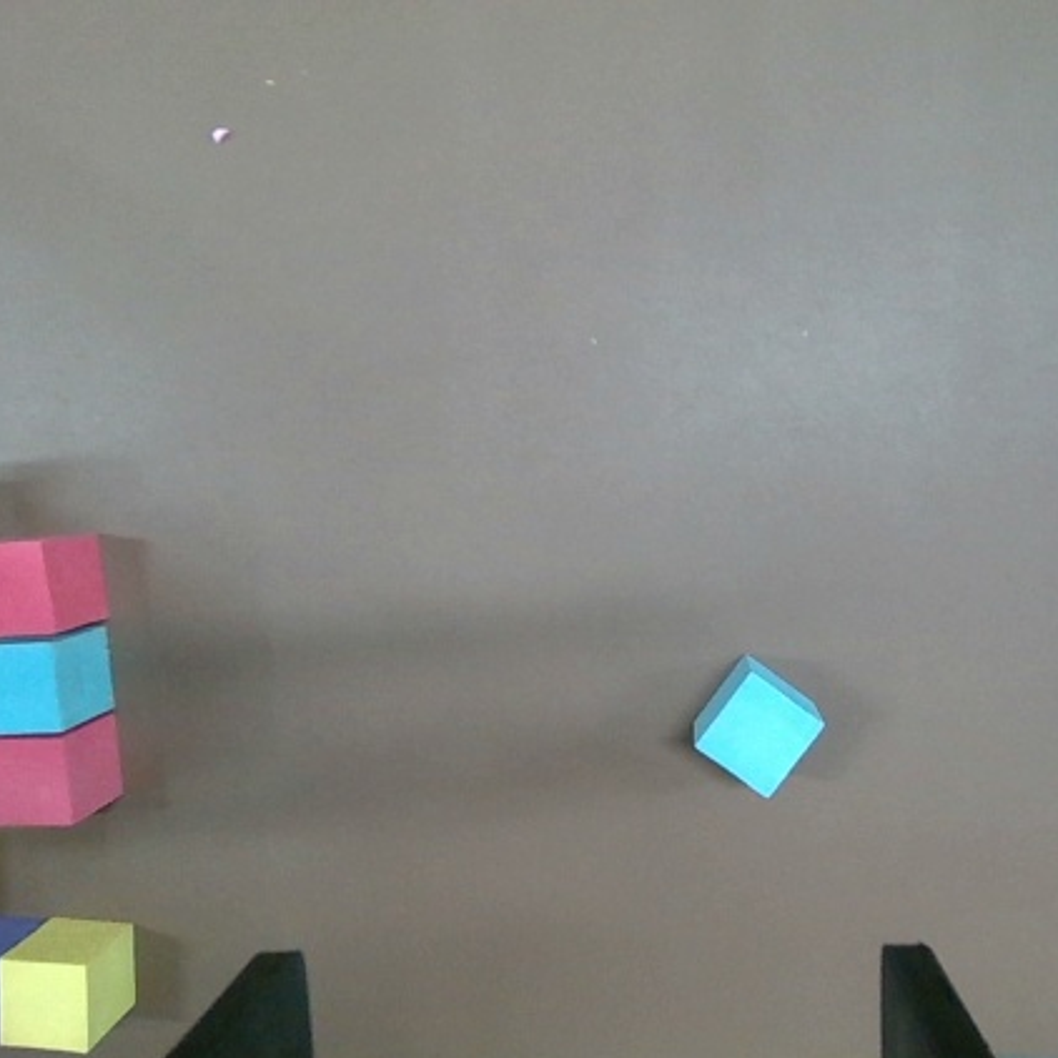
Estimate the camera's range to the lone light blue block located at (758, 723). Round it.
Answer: About 61 centimetres.
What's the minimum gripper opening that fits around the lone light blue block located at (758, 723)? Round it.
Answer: About 7 centimetres.
